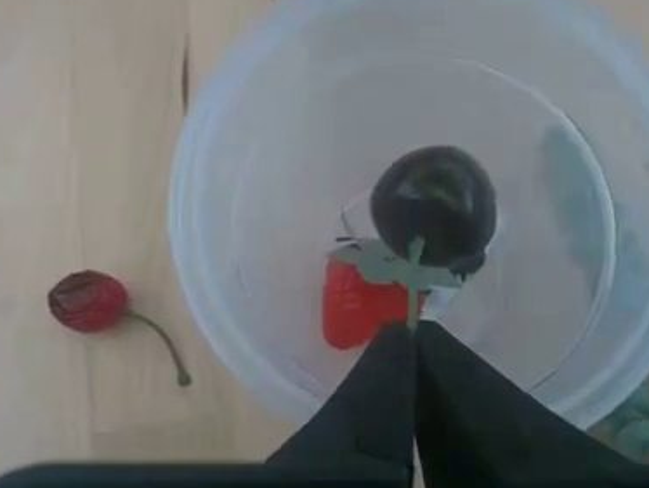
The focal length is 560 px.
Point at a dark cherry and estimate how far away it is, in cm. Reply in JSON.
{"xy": [431, 202], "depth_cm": 12.1}
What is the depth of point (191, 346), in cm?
18.8
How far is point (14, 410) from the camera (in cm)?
18.4
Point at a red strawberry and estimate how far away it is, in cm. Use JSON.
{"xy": [361, 306], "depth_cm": 13.6}
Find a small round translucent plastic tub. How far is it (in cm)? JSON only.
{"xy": [420, 54], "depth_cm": 14.4}
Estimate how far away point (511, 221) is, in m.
0.179
